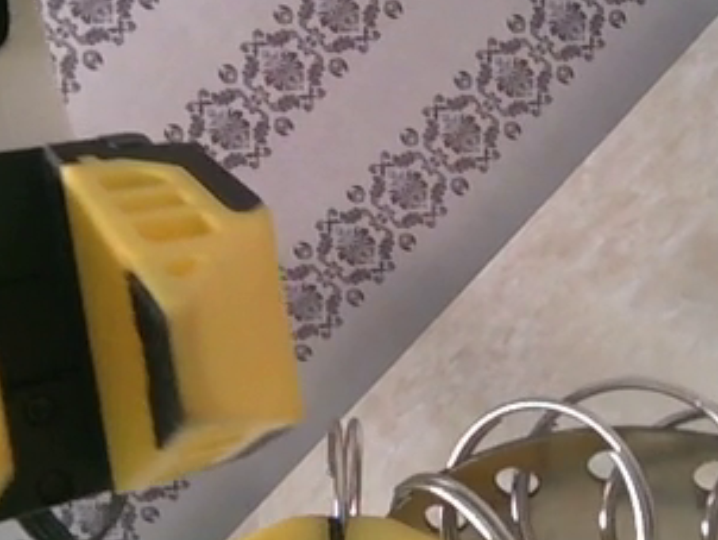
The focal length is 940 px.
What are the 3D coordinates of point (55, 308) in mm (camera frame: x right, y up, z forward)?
(-58, -7, 177)

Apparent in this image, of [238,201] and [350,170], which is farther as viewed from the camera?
[350,170]

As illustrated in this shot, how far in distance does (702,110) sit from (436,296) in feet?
0.821

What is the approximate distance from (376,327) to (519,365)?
205 mm

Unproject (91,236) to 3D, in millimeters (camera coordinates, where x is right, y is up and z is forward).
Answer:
(-42, 5, 144)

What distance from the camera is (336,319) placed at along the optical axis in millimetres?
740

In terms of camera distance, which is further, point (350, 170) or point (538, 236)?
point (350, 170)

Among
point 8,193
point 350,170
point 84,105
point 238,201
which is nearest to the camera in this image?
point 238,201

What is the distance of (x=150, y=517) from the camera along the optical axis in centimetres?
74.9

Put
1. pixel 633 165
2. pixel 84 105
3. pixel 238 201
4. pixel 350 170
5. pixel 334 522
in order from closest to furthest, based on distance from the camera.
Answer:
pixel 334 522, pixel 238 201, pixel 633 165, pixel 84 105, pixel 350 170

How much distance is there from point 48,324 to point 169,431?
0.215 ft

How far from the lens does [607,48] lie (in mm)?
730

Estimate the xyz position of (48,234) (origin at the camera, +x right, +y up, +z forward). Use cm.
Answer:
(-5.8, 0.7, 17.4)

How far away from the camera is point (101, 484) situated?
0.586 ft

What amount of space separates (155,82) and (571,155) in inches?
12.85

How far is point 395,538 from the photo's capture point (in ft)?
0.283

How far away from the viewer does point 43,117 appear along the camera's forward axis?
0.181 m

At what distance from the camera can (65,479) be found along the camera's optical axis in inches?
6.89

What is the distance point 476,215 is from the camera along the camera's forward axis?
2.431 ft

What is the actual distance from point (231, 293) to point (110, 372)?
0.039 meters

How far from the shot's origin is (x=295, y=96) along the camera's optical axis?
0.698 m

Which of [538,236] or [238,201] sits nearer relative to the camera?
[238,201]

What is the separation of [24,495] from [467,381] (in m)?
0.442
